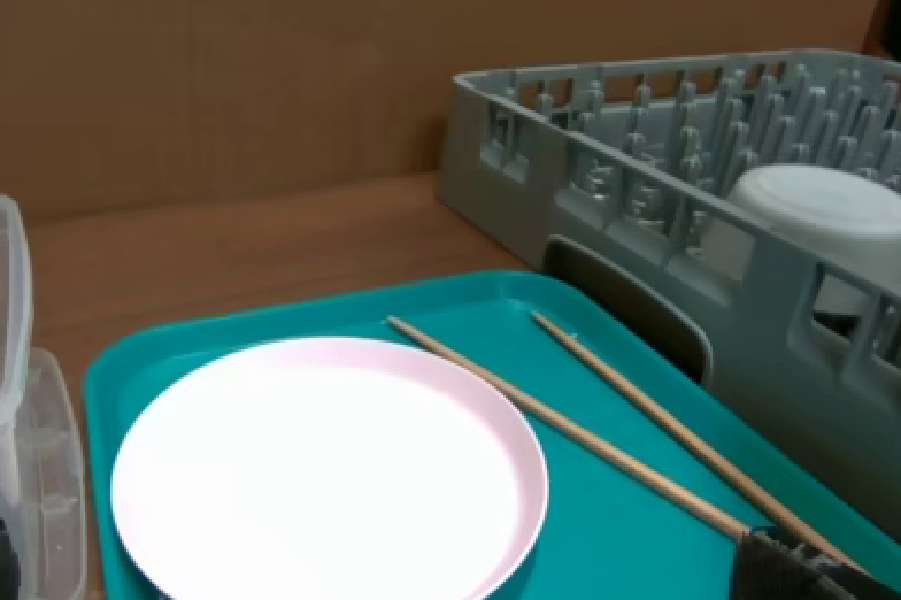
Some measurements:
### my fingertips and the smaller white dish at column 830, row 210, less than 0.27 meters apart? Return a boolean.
false

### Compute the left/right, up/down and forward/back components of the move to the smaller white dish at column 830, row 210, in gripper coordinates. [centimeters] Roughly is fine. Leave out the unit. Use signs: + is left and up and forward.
-25, -7, +32

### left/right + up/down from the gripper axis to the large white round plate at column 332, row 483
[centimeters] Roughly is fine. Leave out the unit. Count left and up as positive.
+2, -15

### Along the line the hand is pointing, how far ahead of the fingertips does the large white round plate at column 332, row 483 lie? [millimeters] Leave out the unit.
194

